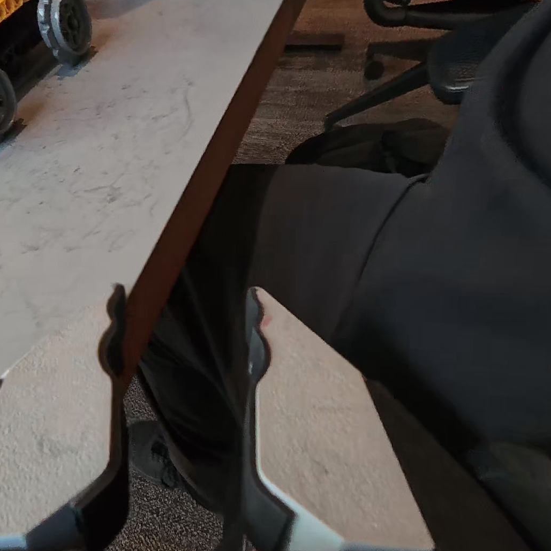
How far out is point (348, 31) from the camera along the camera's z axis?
1743mm

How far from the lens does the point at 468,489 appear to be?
0.244 feet

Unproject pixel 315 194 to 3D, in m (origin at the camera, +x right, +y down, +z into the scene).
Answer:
(0.021, -0.050, 0.303)

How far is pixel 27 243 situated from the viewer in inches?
6.46

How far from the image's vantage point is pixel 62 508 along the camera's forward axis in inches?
2.25

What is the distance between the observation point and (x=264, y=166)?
1.110ft

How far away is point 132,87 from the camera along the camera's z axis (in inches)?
9.49

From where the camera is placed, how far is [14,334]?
0.135 meters

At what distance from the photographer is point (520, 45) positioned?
0.189 meters

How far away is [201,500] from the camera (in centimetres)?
57.8
